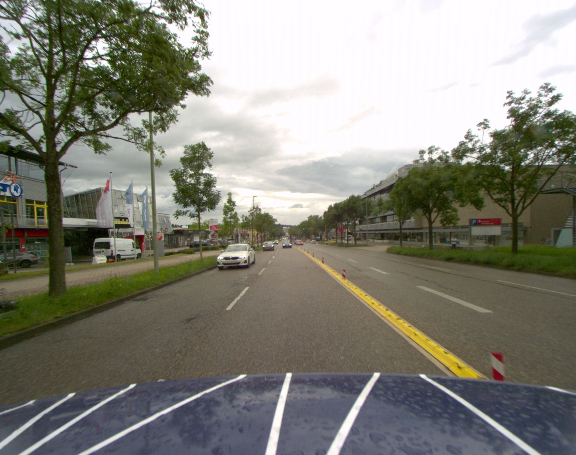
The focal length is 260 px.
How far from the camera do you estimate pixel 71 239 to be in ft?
133

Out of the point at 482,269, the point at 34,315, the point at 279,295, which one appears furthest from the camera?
the point at 482,269

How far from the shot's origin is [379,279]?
994cm

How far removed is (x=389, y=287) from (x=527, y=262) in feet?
29.0

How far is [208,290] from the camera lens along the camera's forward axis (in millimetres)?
9197

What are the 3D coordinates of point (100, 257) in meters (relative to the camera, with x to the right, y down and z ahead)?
(-16.83, 2.69, 23.36)

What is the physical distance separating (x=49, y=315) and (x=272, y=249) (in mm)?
36394

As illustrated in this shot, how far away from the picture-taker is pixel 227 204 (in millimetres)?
25763

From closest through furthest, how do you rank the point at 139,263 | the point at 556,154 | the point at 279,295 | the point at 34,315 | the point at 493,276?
the point at 34,315 < the point at 279,295 < the point at 493,276 < the point at 556,154 < the point at 139,263

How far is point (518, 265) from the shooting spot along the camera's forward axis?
1247 cm

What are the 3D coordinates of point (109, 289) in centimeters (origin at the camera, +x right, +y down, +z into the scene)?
(-499, 173, 721)

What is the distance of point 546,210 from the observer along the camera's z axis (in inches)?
1189

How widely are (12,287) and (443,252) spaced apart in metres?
25.1

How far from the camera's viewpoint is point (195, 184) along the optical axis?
15739 millimetres

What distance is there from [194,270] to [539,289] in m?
14.0

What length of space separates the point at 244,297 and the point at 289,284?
2.02 meters

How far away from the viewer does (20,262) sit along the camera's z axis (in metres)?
23.0

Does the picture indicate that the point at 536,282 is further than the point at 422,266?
No

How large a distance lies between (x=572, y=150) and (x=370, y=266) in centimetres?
1325

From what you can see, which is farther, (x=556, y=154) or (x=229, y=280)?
(x=556, y=154)

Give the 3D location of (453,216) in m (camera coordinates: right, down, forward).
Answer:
(17.06, -1.12, 26.91)

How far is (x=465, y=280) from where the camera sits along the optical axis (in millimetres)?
9645

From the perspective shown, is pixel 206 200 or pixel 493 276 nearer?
pixel 493 276
